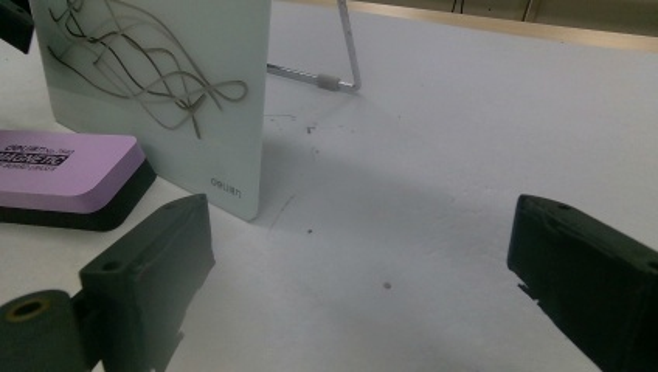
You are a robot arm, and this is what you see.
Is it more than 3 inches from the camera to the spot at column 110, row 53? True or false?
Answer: true
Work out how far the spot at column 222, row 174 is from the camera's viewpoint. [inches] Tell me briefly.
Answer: That's 6.8 inches.
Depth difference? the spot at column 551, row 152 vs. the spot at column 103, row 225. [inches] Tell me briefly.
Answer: About 1.2 inches.
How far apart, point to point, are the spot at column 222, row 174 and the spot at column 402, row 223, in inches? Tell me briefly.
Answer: Roughly 3.7 inches in a straight line.
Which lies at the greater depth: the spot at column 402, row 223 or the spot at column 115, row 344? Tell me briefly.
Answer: Probably the spot at column 402, row 223.
